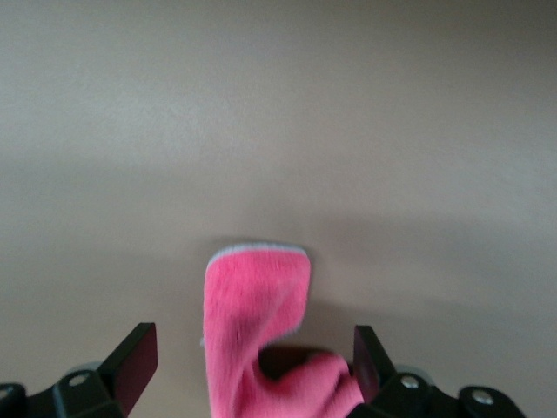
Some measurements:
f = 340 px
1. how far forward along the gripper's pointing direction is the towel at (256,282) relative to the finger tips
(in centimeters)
4.5 centimeters
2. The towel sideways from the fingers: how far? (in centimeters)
0.4 centimeters left
